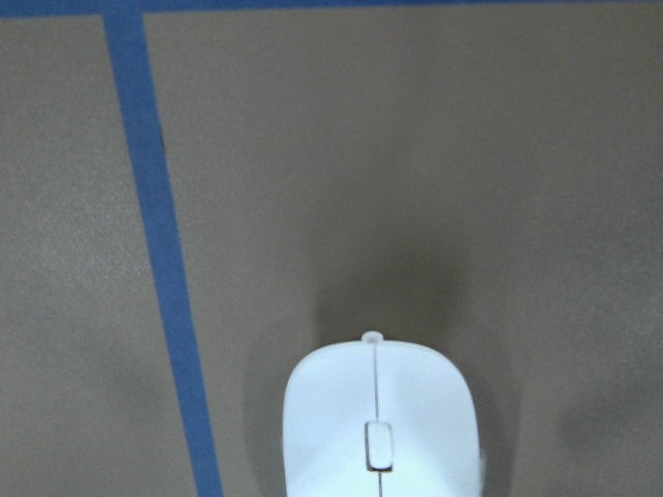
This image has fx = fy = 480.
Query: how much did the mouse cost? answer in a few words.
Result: can't tell from the photo
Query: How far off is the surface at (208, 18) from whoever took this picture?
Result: approx. 12 cm
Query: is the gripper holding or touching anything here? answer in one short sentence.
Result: no gripper fingers are visible, and nothing seems to be held.
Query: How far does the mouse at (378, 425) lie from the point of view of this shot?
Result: approx. 14 cm
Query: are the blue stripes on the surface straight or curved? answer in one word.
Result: straight
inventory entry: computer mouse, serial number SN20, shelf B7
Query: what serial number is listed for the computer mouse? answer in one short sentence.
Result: the serial number listed is SN20.
